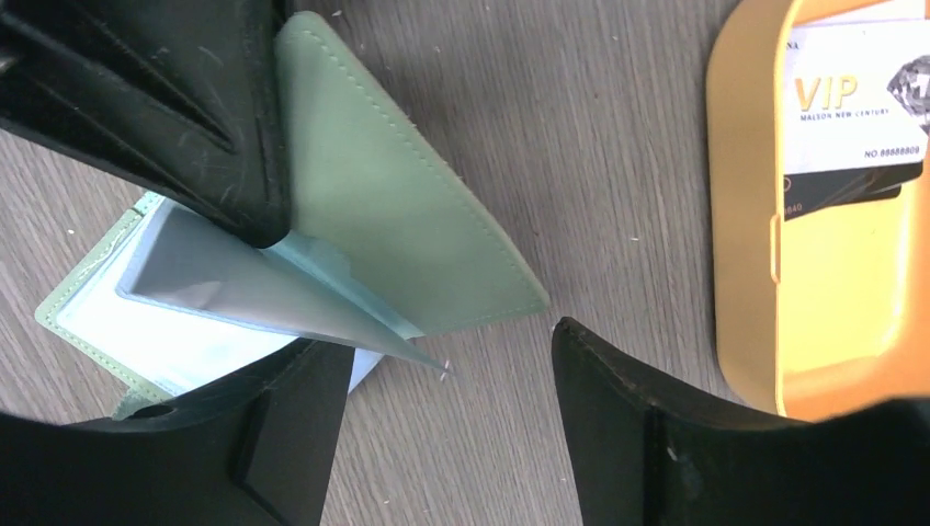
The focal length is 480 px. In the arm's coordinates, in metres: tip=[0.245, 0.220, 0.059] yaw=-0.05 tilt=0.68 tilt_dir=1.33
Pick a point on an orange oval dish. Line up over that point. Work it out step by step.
Orange oval dish: pixel (821, 276)
Going straight down, the gripper lands at: (449, 326)
Offset right in the image ≈ 0.175 m
Offset up in the image ≈ 0.002 m
Image right, in the arm's axes = (cos(yaw), sin(yaw)) = (cos(-0.05), sin(-0.05)) = (0.999, -0.050)
Image up, in the arm's axes = (-sin(yaw), cos(yaw)) = (0.050, 0.999)
Move = offset right × image right + offset up × image up = 0.175 × (0.999, -0.050) + 0.002 × (0.050, 0.999) = (0.175, -0.007) m
Target = tip + move = (0.245, 0.220) + (0.175, -0.007) = (0.420, 0.213) m
Length of the move = √(0.175² + (-0.007)²) = 0.175 m
Lined up already (within 0.02 m)? 0.175 ≥ 0.02, so no
